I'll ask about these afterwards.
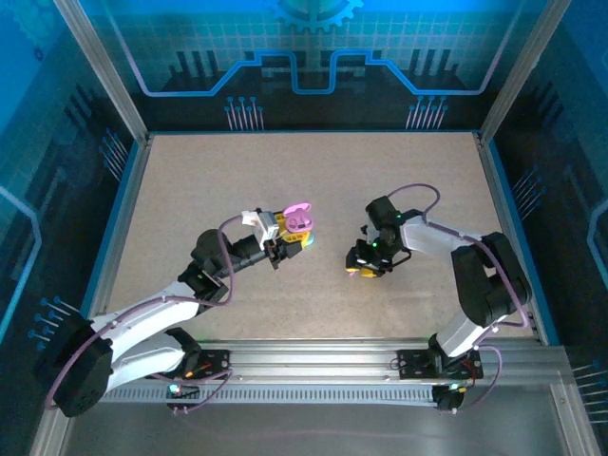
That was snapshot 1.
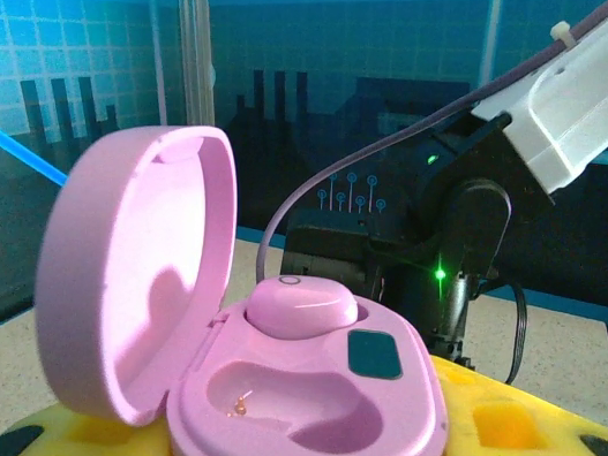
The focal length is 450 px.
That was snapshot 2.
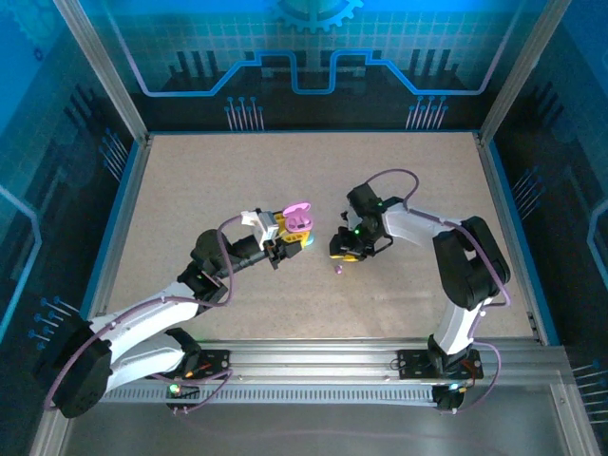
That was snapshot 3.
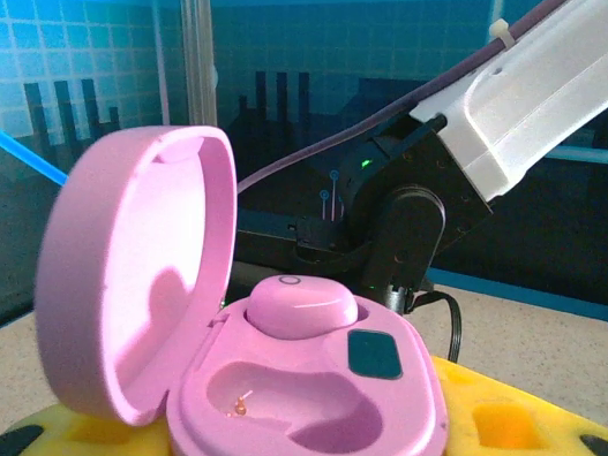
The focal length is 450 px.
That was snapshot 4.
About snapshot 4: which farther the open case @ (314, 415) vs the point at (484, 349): the point at (484, 349)
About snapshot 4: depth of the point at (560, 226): 65 centimetres
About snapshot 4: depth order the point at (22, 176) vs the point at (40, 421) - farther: the point at (22, 176)
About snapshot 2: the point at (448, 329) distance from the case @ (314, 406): 23 centimetres
